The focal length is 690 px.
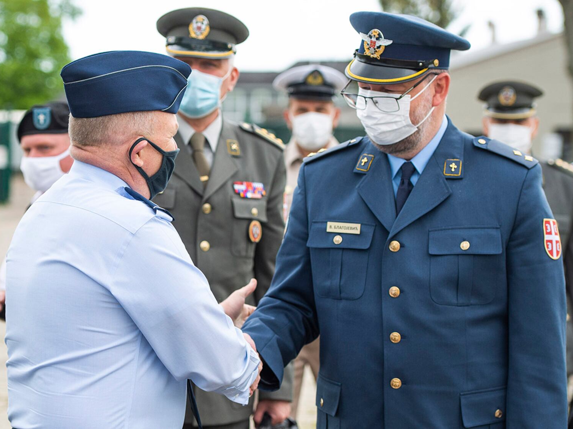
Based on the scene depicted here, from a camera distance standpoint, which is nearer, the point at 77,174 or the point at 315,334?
the point at 77,174

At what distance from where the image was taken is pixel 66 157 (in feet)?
11.8

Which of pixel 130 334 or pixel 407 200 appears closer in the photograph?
pixel 130 334

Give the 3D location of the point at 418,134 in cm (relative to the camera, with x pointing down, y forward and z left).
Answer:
(-29, 253, -48)

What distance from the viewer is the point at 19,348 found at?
6.09 ft

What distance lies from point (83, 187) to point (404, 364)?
3.90 feet

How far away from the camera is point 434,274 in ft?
7.55

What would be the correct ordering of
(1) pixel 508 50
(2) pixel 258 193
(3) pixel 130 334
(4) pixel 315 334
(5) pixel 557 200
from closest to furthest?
(3) pixel 130 334 < (4) pixel 315 334 < (2) pixel 258 193 < (5) pixel 557 200 < (1) pixel 508 50

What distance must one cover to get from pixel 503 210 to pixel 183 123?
1.61m

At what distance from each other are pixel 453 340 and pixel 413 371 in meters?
0.17

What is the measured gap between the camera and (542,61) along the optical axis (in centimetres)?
2150

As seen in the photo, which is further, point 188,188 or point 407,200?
point 188,188

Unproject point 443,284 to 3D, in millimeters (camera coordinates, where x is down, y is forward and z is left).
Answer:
(230, 2288, -517)

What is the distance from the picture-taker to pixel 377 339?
2373mm

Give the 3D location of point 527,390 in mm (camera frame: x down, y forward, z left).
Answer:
(563, 2218, -770)

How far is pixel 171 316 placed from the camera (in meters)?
1.82

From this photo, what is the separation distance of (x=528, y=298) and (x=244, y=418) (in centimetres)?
147

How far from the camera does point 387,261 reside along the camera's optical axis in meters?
2.37

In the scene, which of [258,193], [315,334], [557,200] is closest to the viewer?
[315,334]

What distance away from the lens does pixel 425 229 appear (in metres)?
2.37

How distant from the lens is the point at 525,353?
7.33ft

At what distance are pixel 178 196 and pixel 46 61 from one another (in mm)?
40681

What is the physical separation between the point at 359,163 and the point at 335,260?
0.40 meters
